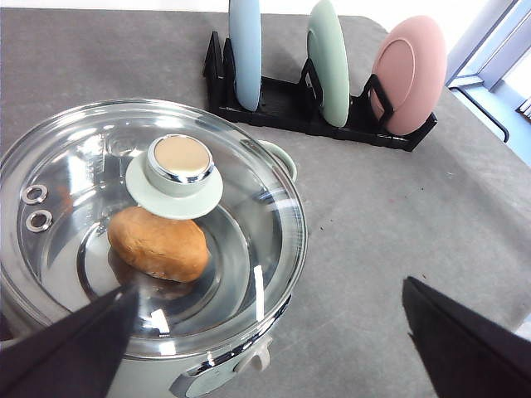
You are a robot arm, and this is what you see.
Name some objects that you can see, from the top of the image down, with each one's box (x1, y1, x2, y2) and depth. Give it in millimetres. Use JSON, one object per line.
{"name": "blue plate", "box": [229, 0, 261, 111], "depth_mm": 470}
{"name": "green plate", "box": [307, 0, 350, 127], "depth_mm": 547}
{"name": "pink plate", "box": [370, 16, 446, 135], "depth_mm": 608}
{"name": "black dish rack", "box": [203, 32, 437, 152], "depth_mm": 676}
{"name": "glass pot lid", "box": [0, 100, 307, 358], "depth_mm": 328}
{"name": "brown bread roll", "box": [108, 206, 208, 282], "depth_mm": 325}

